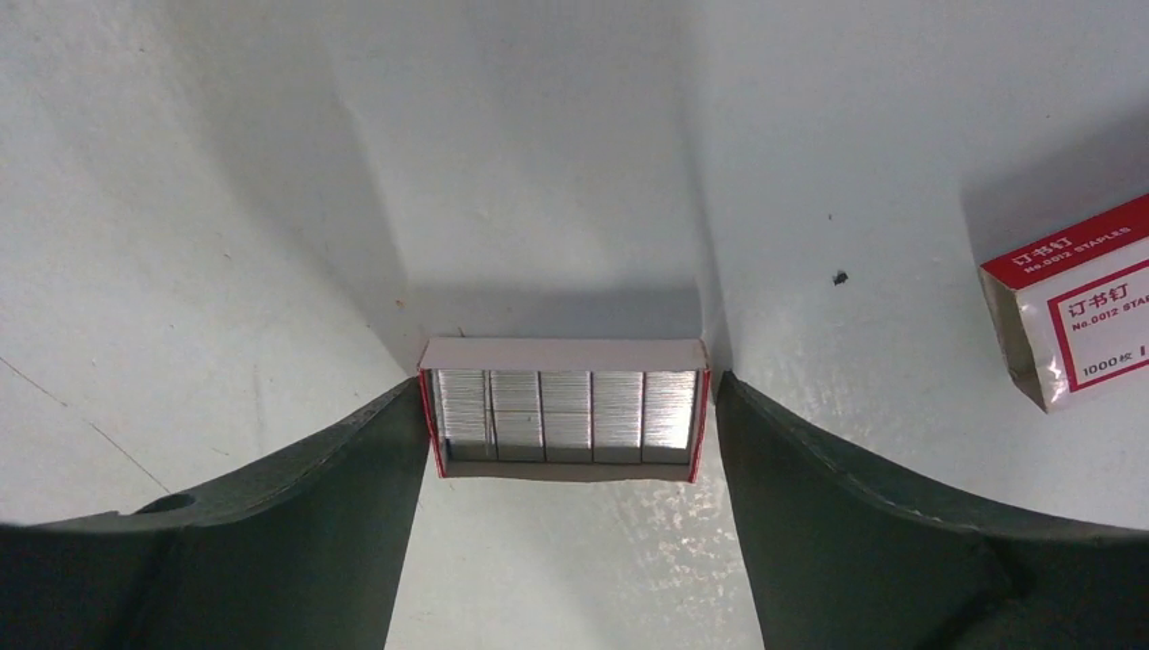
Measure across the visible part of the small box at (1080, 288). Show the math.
True span ≈ 3.5 cm
Opposite edges: (1057, 232), (1117, 377)
Span in the image = √((1117 − 1057)² + (377 − 232)²) = 157 px
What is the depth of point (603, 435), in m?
0.15
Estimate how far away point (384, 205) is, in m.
0.13
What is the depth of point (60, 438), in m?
0.17
